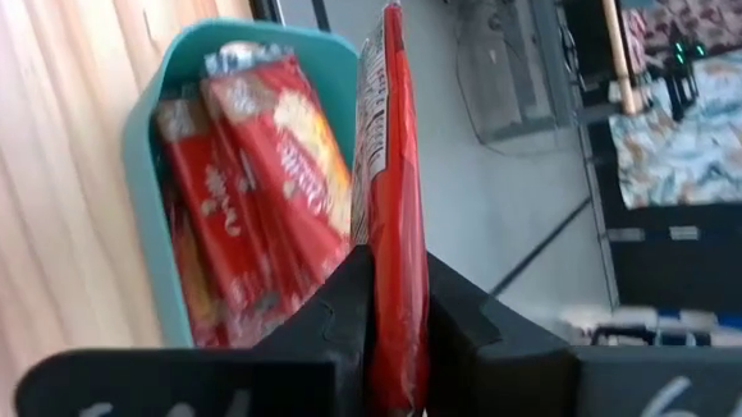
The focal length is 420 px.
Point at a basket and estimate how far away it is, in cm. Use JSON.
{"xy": [328, 58], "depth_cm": 34.0}
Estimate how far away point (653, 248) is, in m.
4.159
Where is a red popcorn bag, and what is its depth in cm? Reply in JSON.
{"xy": [211, 186], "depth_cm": 29.4}
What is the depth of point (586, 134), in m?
4.494
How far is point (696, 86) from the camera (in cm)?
243.3
